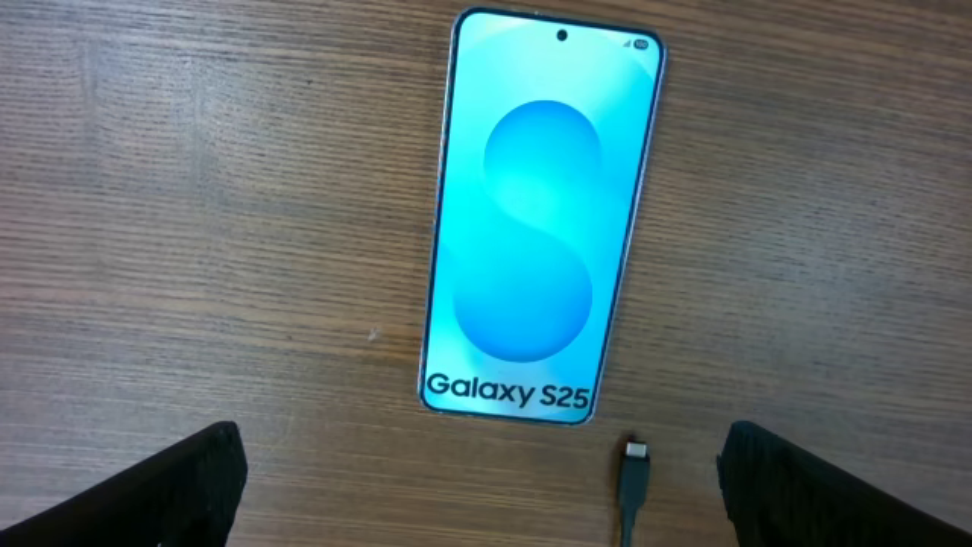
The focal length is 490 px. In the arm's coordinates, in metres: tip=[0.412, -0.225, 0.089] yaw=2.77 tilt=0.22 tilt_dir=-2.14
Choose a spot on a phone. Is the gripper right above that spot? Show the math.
Phone: at (555, 78)
Going straight down, the gripper lands at: (474, 308)
Offset right in the image ≈ 0.026 m
Offset up in the image ≈ 0.081 m
Image right, in the arm's axes = (cos(yaw), sin(yaw)) = (cos(2.77), sin(2.77)) = (-0.932, 0.363)
Image up, in the arm's axes = (-sin(yaw), cos(yaw)) = (-0.363, -0.932)
Move = offset right * image right + offset up * image up = 0.026 * (-0.932, 0.363) + 0.081 * (-0.363, -0.932) = (-0.054, -0.066) m
New position = tip + move = (0.412, -0.225) + (-0.054, -0.066) = (0.358, -0.291) m
Distance to move = sqrt((-0.054)^2 + (-0.066)^2) = 0.085 m
Lined up (within 0.02 m)? 0.085 >= 0.02, so no
